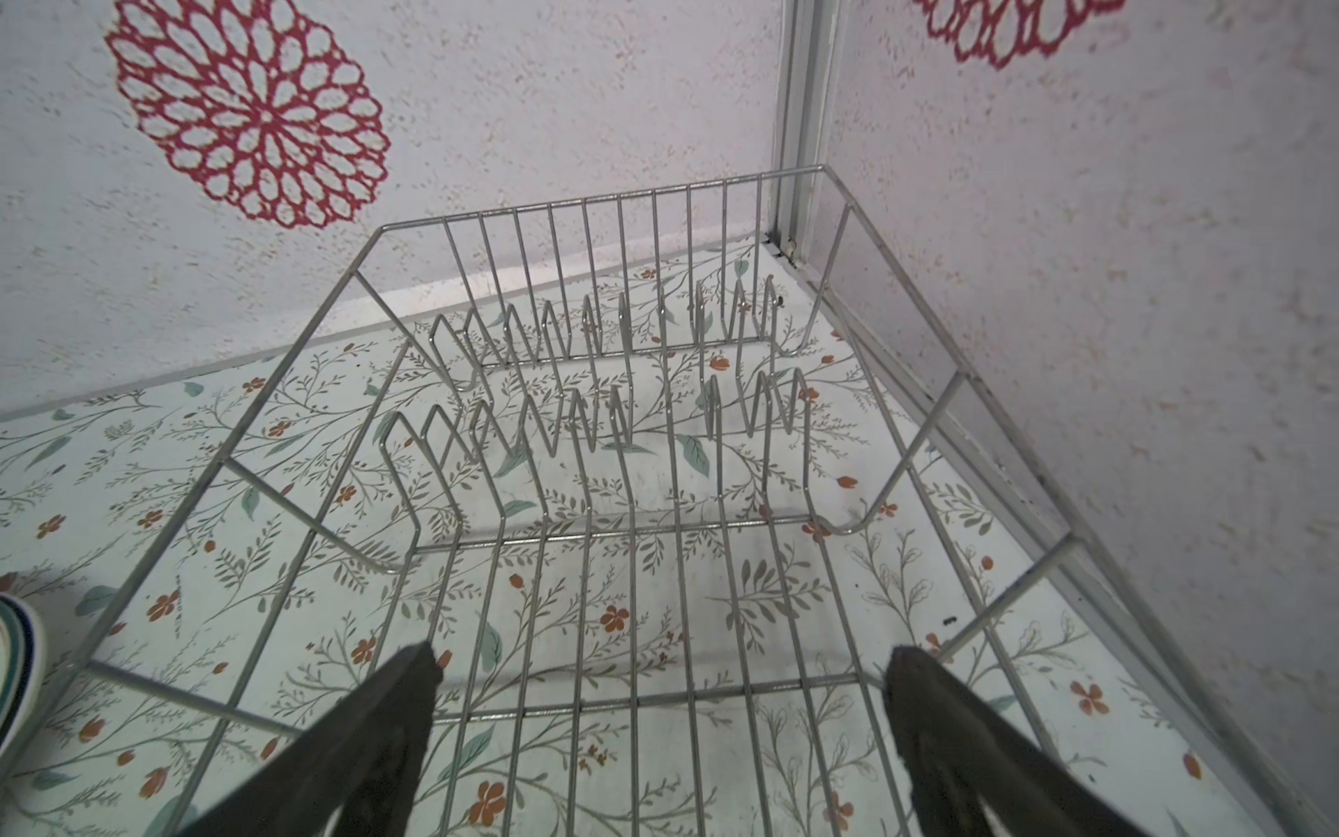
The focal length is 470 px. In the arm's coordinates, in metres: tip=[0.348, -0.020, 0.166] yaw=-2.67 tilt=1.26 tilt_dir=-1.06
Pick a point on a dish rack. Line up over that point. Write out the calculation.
Dish rack: at (549, 540)
Where the gripper would land: (701, 800)
Offset right in the picture ≈ -0.086 m
Offset up in the picture ≈ 0.120 m
Picture right, in the arm's axes = (cos(yaw), sin(yaw)) = (cos(-2.67), sin(-2.67)) = (-0.891, -0.454)
Picture up, in the arm's axes = (-sin(yaw), cos(yaw)) = (0.454, -0.891)
Move = offset right * picture right + offset up * picture up = -0.086 * (-0.891, -0.454) + 0.120 * (0.454, -0.891) = (0.131, -0.068) m
Goal = tip + move = (0.348, -0.020) + (0.131, -0.068) = (0.479, -0.088) m
Distance to move = sqrt(0.131^2 + (-0.068)^2) = 0.148 m
Lined up before moving (within 0.02 m)? 0.148 >= 0.02, so no
